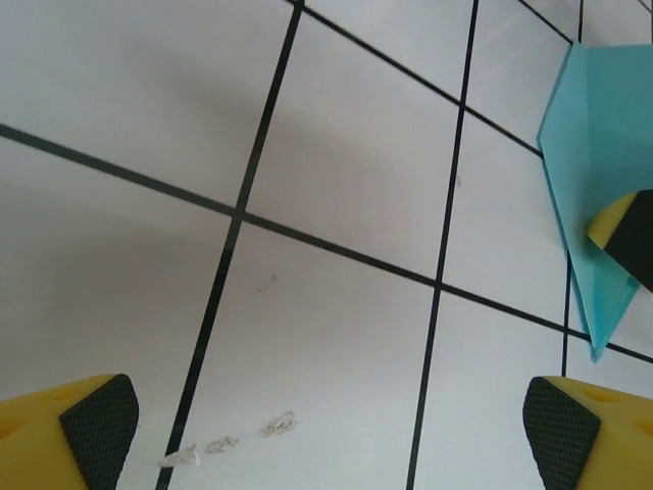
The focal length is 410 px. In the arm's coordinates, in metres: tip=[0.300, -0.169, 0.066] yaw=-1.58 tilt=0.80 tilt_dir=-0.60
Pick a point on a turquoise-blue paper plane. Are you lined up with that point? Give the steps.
Turquoise-blue paper plane: at (597, 125)
Spot straight below the gripper: (248, 369)
Gap right in the picture ≈ 0.238 m
Gap up in the picture ≈ 0.147 m
Picture right, in the arm's axes = (cos(yaw), sin(yaw)) = (cos(-1.58), sin(-1.58)) = (-0.009, -1.000)
Picture up, in the arm's axes = (-sin(yaw), cos(yaw)) = (1.000, -0.009)
Move = gap right · picture right + gap up · picture up = 0.238 · (-0.009, -1.000) + 0.147 · (1.000, -0.009) = (0.145, -0.239) m
Goal = tip + move = (0.300, -0.169) + (0.145, -0.239) = (0.445, -0.408) m
Distance to move = √(0.145² + (-0.239)²) = 0.280 m
Lined up (within 0.02 m)? 0.280 ≥ 0.02, so no
